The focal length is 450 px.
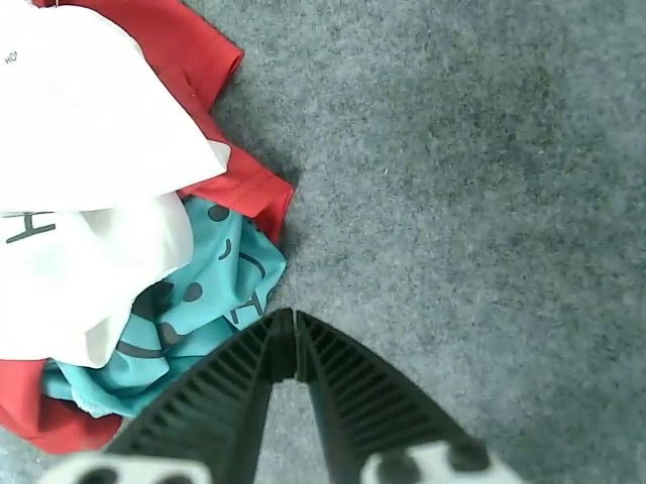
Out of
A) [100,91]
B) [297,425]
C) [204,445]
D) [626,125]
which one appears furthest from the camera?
[297,425]

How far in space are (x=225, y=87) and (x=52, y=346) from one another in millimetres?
148

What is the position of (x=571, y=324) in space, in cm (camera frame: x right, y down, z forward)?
(13.1, 4.2, 23.9)

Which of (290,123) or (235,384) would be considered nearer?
(235,384)

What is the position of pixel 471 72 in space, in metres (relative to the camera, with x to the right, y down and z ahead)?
(0.076, -0.086, 0.230)

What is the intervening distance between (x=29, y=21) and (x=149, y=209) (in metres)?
0.10

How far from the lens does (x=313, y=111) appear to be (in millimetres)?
239

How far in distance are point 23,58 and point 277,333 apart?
174 millimetres

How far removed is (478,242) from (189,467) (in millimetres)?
198

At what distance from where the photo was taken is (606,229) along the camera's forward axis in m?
0.23

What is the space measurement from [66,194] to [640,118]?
267 mm

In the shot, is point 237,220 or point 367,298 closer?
point 237,220

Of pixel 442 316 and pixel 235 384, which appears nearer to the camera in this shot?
pixel 235 384

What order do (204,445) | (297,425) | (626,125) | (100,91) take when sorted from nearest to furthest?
1. (204,445)
2. (100,91)
3. (626,125)
4. (297,425)

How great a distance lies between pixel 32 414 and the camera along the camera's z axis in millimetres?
206

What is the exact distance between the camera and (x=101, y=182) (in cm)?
18.9

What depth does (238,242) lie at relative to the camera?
0.21 m

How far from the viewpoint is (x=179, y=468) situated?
75 mm

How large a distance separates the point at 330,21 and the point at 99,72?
115 mm

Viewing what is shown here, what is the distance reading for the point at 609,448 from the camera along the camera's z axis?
0.24 meters

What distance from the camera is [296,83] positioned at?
23.8 centimetres

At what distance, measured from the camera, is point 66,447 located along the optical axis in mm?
246

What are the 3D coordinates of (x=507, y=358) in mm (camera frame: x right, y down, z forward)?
(99, 62, 244)
